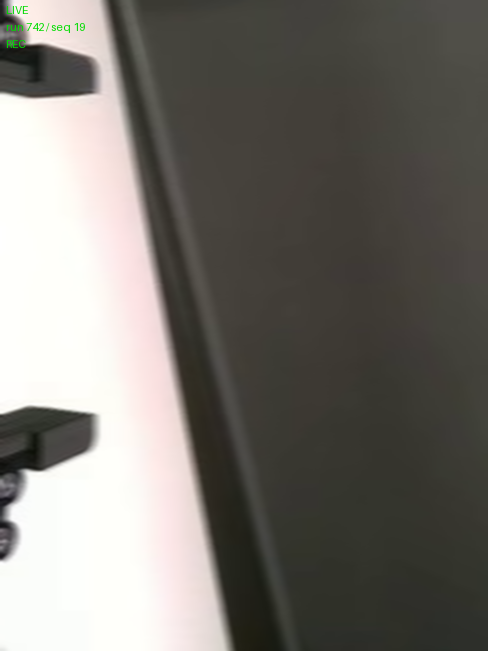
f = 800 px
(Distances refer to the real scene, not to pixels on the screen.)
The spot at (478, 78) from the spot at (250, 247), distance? 354 mm
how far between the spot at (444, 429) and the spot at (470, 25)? 524 mm
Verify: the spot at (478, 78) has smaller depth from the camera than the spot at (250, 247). yes
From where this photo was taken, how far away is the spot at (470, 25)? 779 mm
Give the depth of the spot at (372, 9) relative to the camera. 803 mm
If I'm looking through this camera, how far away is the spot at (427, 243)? 925 mm
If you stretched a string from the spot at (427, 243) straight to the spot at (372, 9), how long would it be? 278 mm
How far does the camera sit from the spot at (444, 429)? 1060 mm
